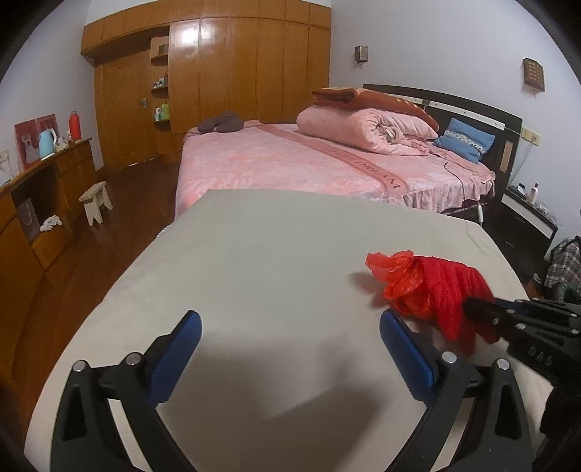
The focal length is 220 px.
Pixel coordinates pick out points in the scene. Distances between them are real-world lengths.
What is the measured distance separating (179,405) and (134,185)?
8.493 feet

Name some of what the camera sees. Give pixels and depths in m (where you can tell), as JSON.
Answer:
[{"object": "small stool", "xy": [96, 198]}, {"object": "wooden cabinet", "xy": [44, 189]}, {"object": "bed", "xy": [291, 163], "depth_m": 0.720}]

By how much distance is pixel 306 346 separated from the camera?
160 mm

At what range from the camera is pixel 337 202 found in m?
0.356

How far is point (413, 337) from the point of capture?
0.260 feet

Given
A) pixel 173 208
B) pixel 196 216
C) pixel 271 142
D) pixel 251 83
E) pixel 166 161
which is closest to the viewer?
pixel 196 216

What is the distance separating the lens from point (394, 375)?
13.5 centimetres

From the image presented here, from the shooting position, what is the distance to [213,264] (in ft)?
0.752

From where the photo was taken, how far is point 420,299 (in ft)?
0.520

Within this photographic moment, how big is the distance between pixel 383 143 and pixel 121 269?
1.512 metres

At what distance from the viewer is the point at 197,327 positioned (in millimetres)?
102

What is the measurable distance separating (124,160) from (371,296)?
3772 millimetres

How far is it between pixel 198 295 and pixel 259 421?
5.01 inches

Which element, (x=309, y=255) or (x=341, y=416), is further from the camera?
(x=309, y=255)

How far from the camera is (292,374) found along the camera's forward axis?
14.0 cm

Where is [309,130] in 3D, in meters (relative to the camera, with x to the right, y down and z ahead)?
(0.115, -0.703, 1.206)

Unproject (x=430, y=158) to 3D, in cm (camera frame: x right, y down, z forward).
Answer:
(84.0, -53.0, 106.1)

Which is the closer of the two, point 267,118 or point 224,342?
point 224,342
